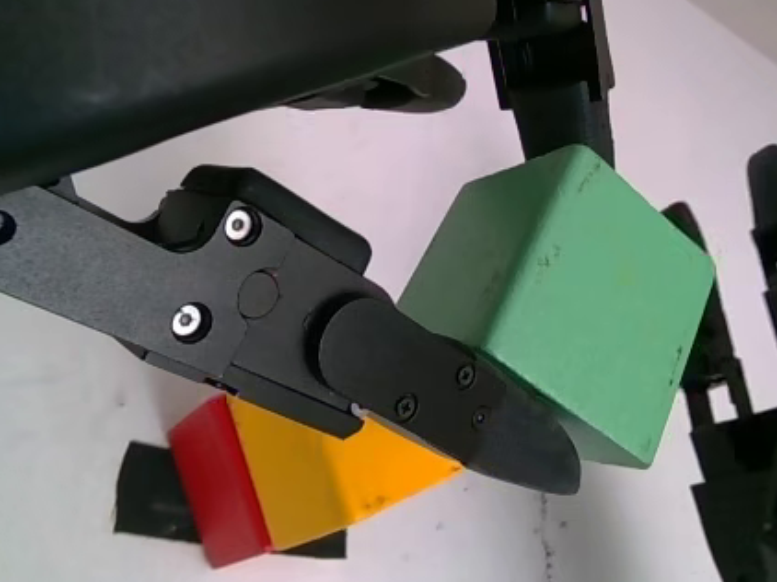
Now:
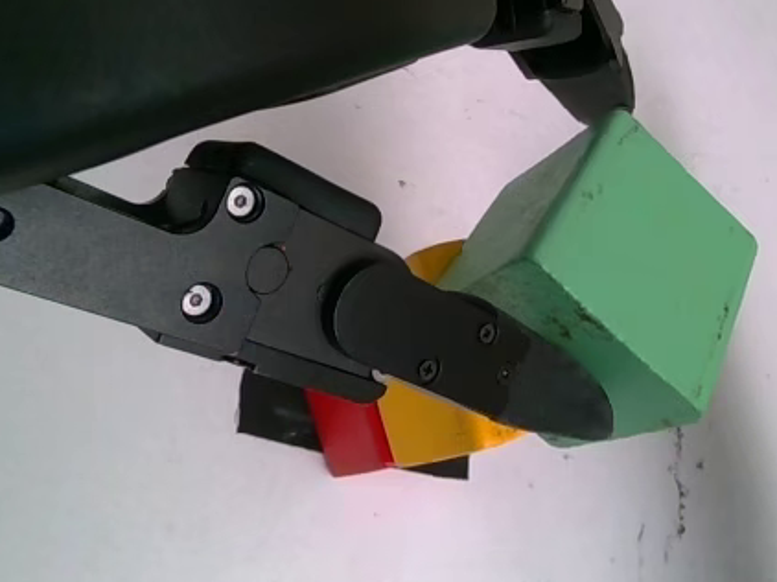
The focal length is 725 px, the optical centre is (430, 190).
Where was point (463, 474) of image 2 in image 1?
[340, 552]
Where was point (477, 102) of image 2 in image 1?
[346, 194]
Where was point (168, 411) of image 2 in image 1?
[42, 514]
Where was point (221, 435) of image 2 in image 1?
[98, 534]
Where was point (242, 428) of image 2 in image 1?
[119, 526]
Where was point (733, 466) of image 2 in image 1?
[593, 522]
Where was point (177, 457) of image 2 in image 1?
[51, 561]
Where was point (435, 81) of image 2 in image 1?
[306, 176]
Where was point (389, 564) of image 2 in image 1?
out of view
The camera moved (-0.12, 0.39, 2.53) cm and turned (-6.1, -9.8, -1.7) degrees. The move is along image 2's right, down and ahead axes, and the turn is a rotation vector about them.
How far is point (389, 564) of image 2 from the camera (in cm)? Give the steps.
In image 1: out of view, so can't triangulate
Depth by eye ≈ 24.1 cm
